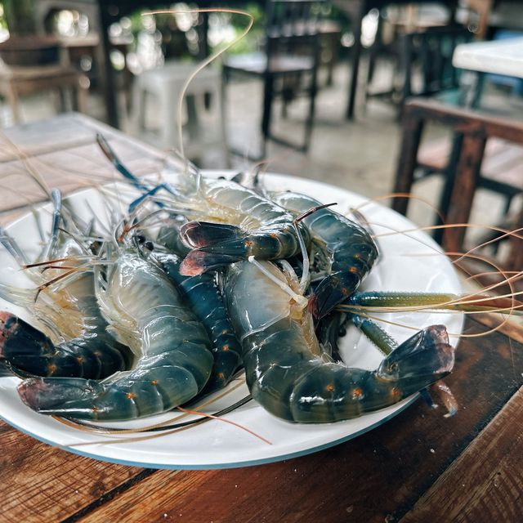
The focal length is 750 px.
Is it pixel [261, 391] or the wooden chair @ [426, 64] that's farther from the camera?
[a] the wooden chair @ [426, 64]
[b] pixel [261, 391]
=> [a]
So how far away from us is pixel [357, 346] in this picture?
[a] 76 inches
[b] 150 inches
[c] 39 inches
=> [c]
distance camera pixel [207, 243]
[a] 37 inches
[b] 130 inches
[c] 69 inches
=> [a]
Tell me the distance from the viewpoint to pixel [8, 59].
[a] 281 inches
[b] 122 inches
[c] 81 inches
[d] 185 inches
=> [b]
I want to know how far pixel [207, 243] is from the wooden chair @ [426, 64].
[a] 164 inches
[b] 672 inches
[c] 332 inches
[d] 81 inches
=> [d]
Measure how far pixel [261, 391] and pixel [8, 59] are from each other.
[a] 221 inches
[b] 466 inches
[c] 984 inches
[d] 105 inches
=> [d]
